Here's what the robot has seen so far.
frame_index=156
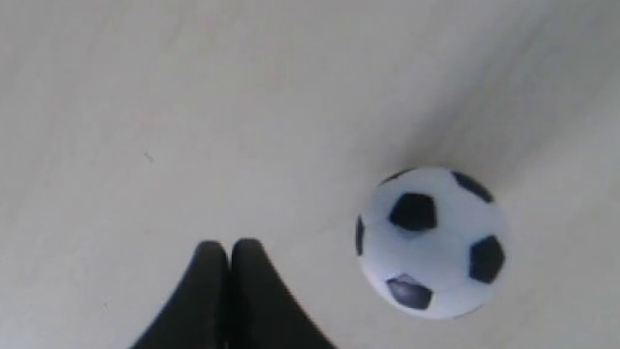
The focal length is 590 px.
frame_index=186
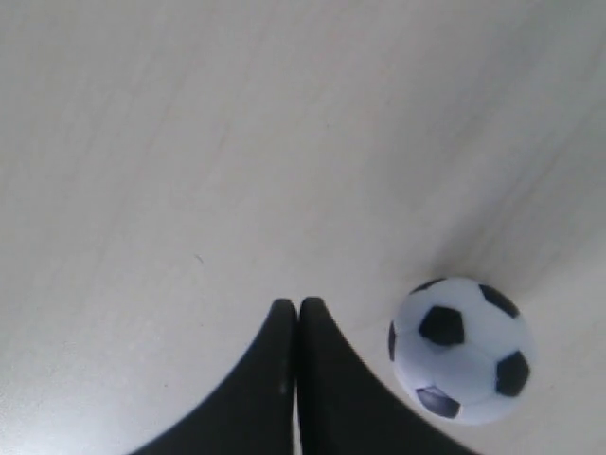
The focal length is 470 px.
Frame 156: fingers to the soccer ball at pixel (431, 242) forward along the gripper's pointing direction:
0.9 centimetres
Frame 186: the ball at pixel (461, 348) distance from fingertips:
3.9 centimetres
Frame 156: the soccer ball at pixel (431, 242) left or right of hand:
right
